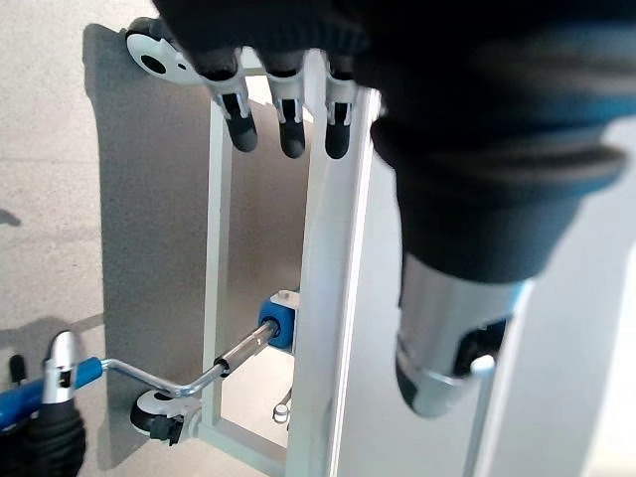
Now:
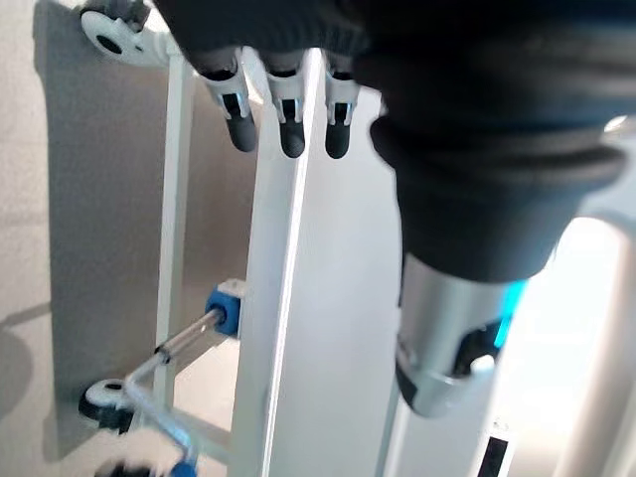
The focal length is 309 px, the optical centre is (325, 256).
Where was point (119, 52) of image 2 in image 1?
[163, 71]
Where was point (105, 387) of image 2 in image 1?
[155, 397]
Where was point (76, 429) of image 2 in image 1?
[127, 438]
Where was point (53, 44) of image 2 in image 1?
[101, 66]
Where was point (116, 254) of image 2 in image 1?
[163, 267]
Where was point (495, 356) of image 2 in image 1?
on the gripper
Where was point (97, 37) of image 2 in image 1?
[142, 57]
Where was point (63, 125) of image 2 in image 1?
[113, 144]
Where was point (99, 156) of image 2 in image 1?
[146, 172]
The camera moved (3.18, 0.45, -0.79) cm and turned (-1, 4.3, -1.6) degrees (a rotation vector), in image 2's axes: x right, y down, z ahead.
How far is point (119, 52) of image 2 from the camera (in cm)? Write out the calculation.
Same point in image 1: (163, 71)
Lens distortion: small
Corrected for the turn = (163, 71) rotated by (1, -4.3, 1.6) degrees = (136, 50)
Disparity in x = 136 - 119 = 17 px
Pixels from centre = 136 - 325 = -189 px
Depth = (focal length * move right - pixels from centre * move ahead) / disparity = (309 * 3.18 - (-189) * (-0.79)) / 17 = (982.62 - 149.31) / 17 = 833.31 / 17 = 49.0 cm
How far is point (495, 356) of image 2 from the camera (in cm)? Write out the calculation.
Same point in image 1: it moves with the camera, so can't triangulate
Depth by eye ≈ 7.8 cm
